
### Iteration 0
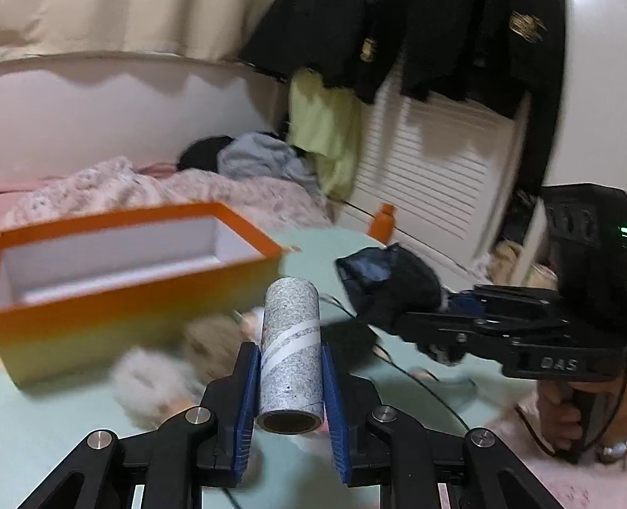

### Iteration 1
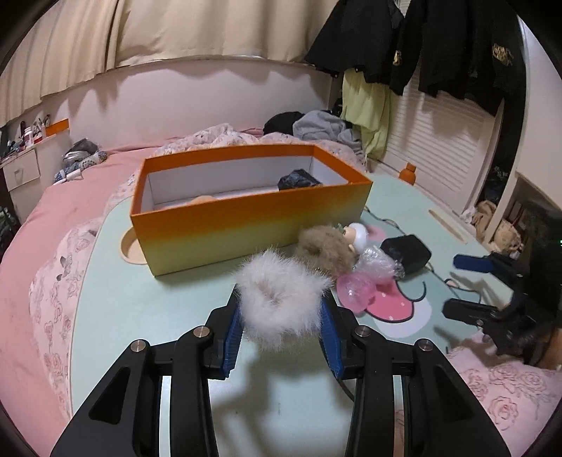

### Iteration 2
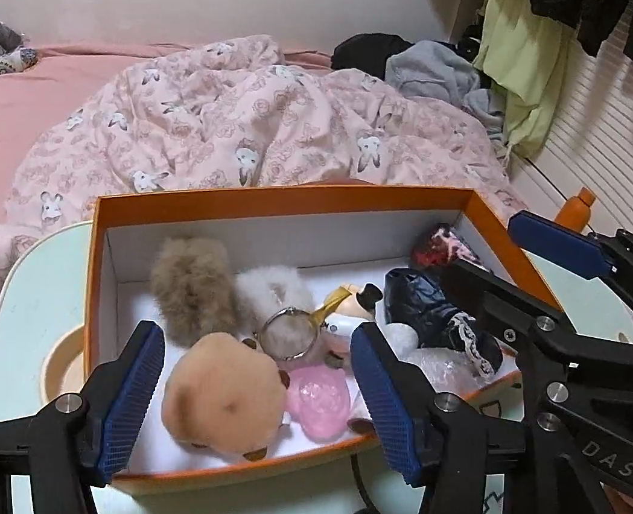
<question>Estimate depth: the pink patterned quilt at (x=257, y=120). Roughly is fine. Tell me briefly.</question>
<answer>Roughly 20 inches.</answer>
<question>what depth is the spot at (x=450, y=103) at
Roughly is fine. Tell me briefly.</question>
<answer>42 inches or so.</answer>
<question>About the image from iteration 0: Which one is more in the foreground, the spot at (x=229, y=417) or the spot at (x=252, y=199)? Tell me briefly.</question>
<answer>The spot at (x=229, y=417), it seems.</answer>
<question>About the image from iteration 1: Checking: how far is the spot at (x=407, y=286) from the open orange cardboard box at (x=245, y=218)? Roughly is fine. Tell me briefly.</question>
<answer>Just about 7 inches.</answer>
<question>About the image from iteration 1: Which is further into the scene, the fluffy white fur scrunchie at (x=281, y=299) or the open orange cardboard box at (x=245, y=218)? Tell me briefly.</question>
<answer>The open orange cardboard box, I'd say.</answer>
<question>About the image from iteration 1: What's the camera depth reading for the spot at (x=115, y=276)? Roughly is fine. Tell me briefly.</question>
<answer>6 inches.</answer>
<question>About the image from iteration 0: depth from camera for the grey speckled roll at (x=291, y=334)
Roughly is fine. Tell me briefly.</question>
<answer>Around 4 inches.</answer>
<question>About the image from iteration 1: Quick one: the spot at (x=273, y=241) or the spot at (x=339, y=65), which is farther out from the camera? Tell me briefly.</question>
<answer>The spot at (x=339, y=65), it's more distant.</answer>
